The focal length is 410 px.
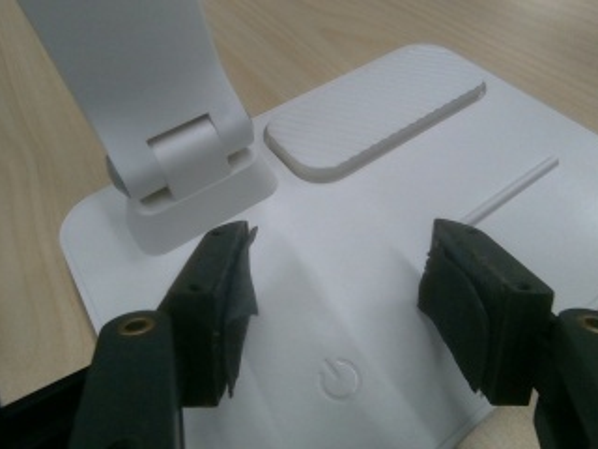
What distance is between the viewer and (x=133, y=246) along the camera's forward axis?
0.121 m

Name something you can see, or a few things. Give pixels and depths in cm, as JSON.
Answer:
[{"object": "power symbol", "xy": [337, 380], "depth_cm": 9.5}]

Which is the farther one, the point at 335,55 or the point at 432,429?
the point at 335,55

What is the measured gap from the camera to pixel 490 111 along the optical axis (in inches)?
5.85

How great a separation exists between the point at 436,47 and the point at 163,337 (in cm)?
16.3

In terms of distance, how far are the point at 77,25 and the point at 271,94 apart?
111mm

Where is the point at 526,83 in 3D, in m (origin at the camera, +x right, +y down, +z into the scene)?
(0.105, -0.065, 0.187)

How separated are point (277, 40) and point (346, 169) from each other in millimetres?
127

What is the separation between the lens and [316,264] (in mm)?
114

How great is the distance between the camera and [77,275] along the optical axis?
0.116 m

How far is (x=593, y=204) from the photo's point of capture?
12.1cm

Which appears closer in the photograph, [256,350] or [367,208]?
[256,350]

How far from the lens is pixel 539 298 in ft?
0.215

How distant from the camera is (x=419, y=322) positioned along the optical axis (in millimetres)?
103

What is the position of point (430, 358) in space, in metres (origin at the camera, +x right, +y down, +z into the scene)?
(0.032, 0.032, 0.097)

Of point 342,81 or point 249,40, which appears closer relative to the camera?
point 342,81

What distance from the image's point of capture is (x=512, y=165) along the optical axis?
5.20 inches

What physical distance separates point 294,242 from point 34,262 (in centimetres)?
9.6
